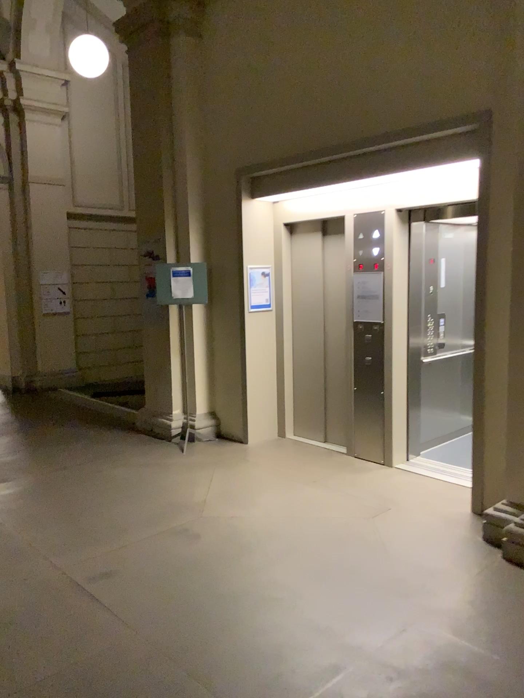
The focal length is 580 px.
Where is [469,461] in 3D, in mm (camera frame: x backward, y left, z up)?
(-4047, -1458, -836)

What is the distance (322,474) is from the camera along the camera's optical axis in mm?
4867

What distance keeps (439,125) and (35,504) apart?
155 inches

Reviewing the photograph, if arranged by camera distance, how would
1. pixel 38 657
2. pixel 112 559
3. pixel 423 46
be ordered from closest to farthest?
1. pixel 38 657
2. pixel 112 559
3. pixel 423 46

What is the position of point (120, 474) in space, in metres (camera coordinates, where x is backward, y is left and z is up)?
(-4.84, 1.18, -1.11)

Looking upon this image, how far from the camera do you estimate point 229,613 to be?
9.30 feet

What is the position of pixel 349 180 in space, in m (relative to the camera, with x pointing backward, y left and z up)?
(-4.63, -0.71, 1.29)

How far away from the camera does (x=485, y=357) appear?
3834 millimetres

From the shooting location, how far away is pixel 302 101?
15.7 feet

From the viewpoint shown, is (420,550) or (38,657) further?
(420,550)

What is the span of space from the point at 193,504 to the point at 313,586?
54.3 inches

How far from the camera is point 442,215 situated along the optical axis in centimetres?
478

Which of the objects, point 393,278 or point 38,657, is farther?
point 393,278

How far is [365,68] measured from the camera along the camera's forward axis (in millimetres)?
4344

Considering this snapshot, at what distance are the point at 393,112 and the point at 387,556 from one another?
3.05 metres

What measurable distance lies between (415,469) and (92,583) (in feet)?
9.34

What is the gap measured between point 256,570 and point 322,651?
772mm

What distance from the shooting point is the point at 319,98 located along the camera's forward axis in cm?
468

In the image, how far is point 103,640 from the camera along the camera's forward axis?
2652mm

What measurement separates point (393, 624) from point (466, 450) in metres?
2.53

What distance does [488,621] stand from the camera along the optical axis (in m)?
2.75

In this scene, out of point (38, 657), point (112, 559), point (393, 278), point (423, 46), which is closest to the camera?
point (38, 657)

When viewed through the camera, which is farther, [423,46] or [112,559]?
[423,46]
